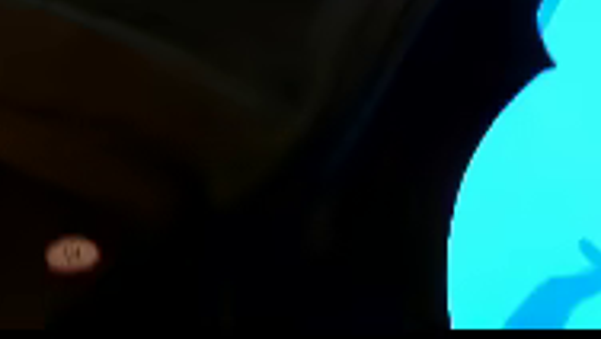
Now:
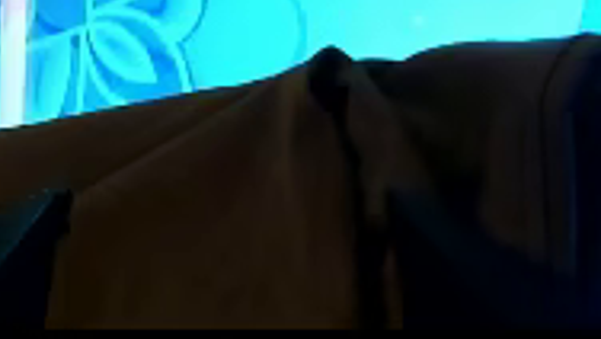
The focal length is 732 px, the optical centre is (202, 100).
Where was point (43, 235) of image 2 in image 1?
on the gripper
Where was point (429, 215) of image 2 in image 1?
on the gripper
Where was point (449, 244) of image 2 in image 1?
on the gripper
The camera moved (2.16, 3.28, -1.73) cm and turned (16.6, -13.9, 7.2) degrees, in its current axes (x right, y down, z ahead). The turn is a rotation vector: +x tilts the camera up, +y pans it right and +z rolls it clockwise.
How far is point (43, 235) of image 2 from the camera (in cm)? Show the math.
Same point in image 1: it moves with the camera, so can't triangulate
Estimated depth ≈ 15.0 cm
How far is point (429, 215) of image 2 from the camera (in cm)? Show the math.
Same point in image 1: it moves with the camera, so can't triangulate
Estimated depth ≈ 14.4 cm
